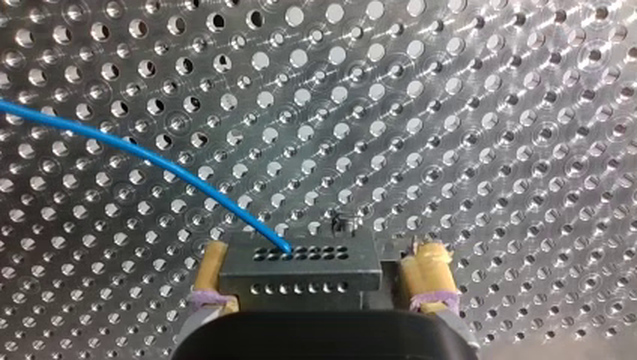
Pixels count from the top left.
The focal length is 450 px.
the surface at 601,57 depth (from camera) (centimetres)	23.6
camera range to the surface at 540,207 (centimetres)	26.8
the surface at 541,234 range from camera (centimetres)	27.5
